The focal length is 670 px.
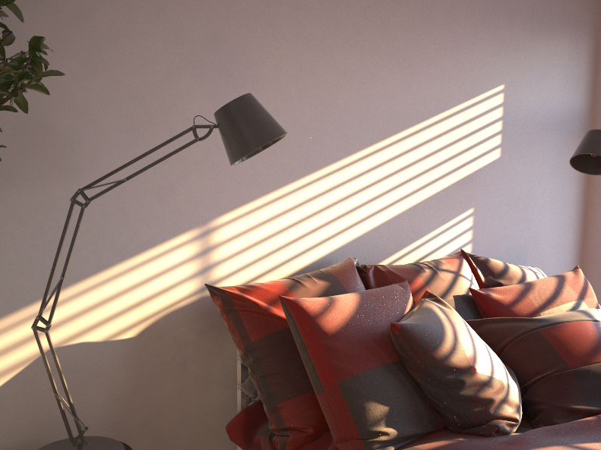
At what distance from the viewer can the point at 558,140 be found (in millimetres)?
3929

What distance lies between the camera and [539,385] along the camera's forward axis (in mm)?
2457

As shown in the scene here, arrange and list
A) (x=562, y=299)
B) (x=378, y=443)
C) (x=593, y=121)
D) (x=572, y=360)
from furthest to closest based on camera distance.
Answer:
(x=593, y=121) → (x=562, y=299) → (x=572, y=360) → (x=378, y=443)

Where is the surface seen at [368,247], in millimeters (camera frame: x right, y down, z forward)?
(316, 106, 3111)

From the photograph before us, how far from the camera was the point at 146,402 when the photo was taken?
2493 millimetres

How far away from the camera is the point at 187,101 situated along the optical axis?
2525 millimetres

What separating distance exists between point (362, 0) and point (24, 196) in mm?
1662

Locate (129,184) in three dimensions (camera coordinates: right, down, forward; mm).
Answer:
(-609, -142, 2408)

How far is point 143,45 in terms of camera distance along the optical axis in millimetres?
2415

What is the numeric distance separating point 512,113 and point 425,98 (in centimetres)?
67

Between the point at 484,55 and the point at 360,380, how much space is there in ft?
6.68

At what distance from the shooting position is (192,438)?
2619 millimetres

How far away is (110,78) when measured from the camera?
7.70 feet

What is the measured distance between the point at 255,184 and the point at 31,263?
3.01 ft

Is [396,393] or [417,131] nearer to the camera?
[396,393]

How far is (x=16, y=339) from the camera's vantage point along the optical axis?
220cm

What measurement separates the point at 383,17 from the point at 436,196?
2.90 feet

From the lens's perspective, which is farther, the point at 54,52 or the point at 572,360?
the point at 572,360

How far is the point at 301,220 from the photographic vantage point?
2.87m

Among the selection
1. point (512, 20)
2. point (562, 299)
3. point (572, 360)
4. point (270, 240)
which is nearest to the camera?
point (572, 360)

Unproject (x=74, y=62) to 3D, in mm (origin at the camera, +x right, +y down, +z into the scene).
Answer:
(-751, -537, 2273)

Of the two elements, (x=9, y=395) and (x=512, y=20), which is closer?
(x=9, y=395)

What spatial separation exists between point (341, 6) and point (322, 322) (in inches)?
56.4
